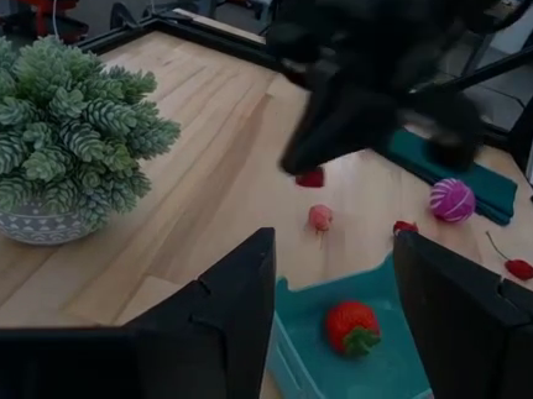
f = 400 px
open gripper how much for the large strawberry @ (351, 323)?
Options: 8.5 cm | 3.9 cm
3.9 cm
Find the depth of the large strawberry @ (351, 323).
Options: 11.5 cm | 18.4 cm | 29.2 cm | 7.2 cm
29.2 cm
